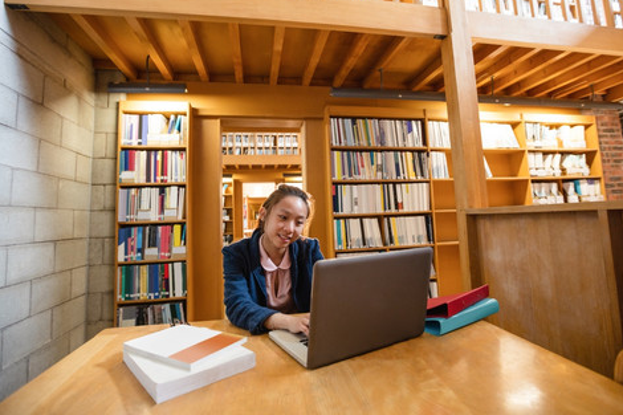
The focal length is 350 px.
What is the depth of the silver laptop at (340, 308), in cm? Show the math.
Edges: (268, 332), (429, 282)
True size ≈ 40.0 cm
Size in pixels = sqrt((429 - 268)^2 + (332 - 282)^2) = 169 px
Depth = focal length * true size / size in pixels = 350 * 40.0 / 169 = 82.8 cm
